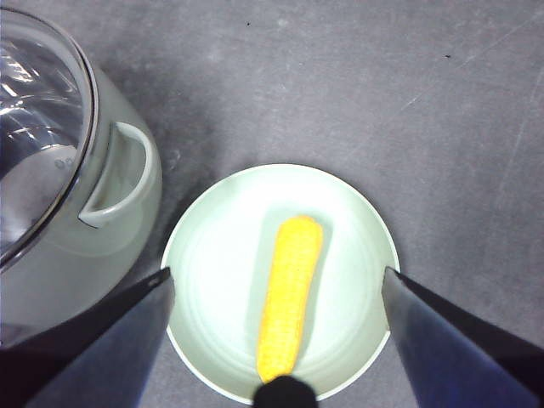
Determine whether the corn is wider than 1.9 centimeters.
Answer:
yes
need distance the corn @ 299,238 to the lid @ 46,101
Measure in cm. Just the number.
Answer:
26.8
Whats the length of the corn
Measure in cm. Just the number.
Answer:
12.8
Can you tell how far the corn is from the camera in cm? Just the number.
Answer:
31.5
